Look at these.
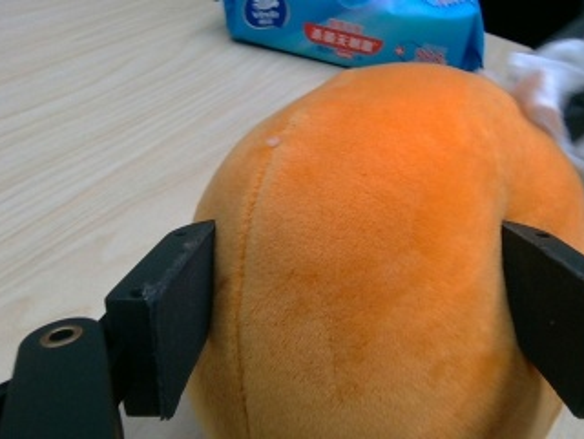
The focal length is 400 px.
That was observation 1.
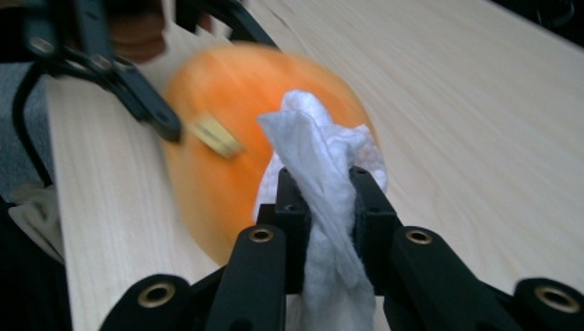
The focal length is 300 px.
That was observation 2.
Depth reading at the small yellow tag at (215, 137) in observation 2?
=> 10.7 centimeters
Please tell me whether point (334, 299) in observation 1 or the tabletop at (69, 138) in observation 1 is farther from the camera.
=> the tabletop at (69, 138) in observation 1
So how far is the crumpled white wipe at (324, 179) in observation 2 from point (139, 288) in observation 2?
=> 5.1 centimeters
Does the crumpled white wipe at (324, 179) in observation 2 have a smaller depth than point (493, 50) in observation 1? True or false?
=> true
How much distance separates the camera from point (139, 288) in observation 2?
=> 5.6 centimeters
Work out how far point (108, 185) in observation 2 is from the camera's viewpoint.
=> 21.6 centimeters
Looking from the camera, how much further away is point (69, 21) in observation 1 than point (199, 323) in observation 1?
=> 24.5 centimeters
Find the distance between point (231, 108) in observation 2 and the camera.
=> 11.3 centimeters
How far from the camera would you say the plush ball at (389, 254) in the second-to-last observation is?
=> 7.6 centimeters
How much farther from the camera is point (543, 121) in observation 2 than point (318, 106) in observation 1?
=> 20.6 centimeters
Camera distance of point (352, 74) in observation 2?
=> 32.1 centimeters
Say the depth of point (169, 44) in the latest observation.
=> 32.9 centimeters
